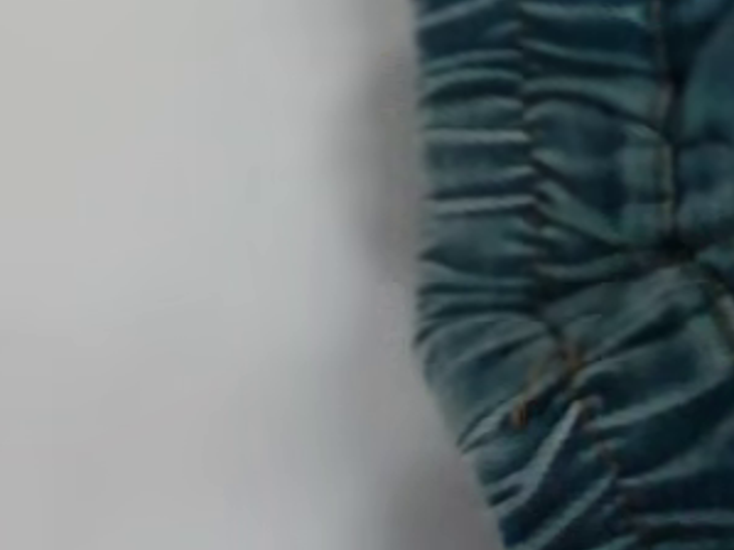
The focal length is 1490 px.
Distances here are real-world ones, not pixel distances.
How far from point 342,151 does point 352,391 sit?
0.044m

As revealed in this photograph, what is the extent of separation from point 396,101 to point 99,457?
0.261ft

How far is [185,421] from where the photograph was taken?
0.255 metres

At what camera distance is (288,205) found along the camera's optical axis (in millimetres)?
264

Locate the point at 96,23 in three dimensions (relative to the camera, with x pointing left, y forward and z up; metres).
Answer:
(0.048, 0.278, 0.045)

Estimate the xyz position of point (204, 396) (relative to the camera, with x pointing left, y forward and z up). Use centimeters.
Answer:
(2.7, 25.6, -2.1)

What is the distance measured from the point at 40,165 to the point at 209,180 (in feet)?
0.098

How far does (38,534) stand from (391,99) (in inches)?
3.74

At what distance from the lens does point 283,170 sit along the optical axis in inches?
10.47

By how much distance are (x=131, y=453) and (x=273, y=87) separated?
0.069m

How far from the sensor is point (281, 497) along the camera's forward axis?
0.249 m

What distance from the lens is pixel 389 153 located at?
0.263 meters

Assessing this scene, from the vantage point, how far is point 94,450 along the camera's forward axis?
0.836 feet

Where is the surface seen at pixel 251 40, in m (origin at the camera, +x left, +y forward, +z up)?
(0.020, 0.274, 0.042)

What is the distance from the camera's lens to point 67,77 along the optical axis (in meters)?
0.276

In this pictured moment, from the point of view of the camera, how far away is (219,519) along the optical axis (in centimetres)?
24.9

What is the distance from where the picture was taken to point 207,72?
27.4 centimetres

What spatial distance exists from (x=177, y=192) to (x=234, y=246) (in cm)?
1.5
